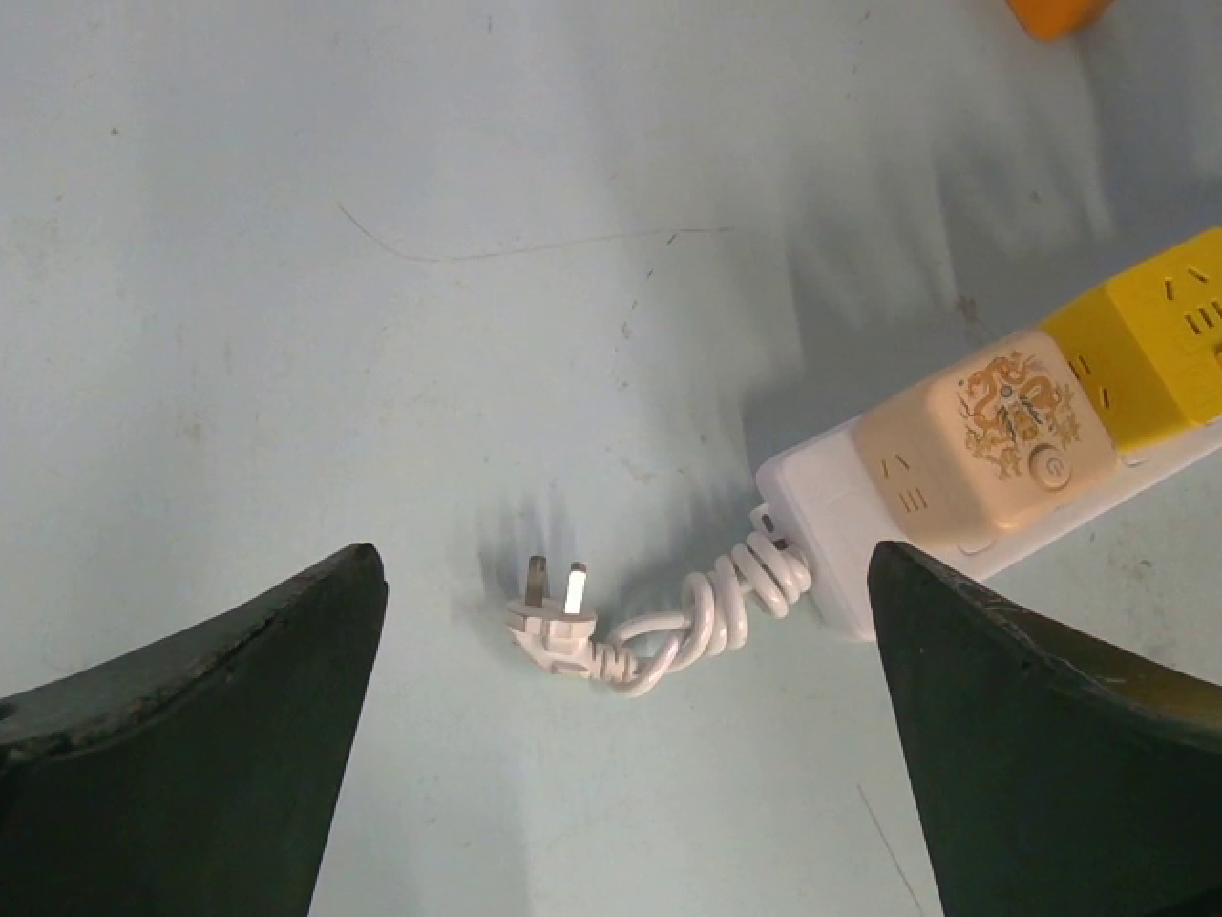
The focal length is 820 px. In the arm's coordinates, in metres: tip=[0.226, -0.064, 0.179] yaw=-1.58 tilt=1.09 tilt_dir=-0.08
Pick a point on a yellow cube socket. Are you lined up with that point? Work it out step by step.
Yellow cube socket: pixel (1177, 339)
Spot straight below the gripper: (574, 596)
Error right in the image ≈ 0.202 m
Error up in the image ≈ 0.085 m
Image right, in the arm's axes = (cos(yaw), sin(yaw)) = (cos(-1.58), sin(-1.58)) = (-0.009, -1.000)
Image up, in the arm's axes = (-sin(yaw), cos(yaw)) = (1.000, -0.009)
Move = error right · image right + error up · image up = 0.202 · (-0.009, -1.000) + 0.085 · (1.000, -0.009) = (0.083, -0.203) m
Target = tip + move = (0.226, -0.064) + (0.083, -0.203) = (0.309, -0.267) m
Length of the move = √(0.083² + (-0.203)²) = 0.219 m
Lined up (within 0.02 m)? 0.219 ≥ 0.02, so no
